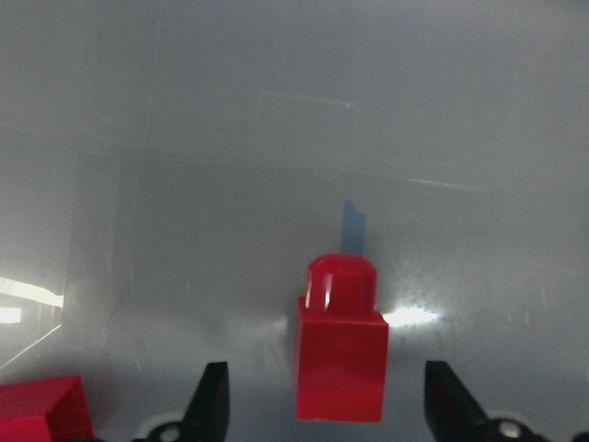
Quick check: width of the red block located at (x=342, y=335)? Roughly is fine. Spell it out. thirty-two millimetres
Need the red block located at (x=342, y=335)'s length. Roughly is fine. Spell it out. sixty millimetres
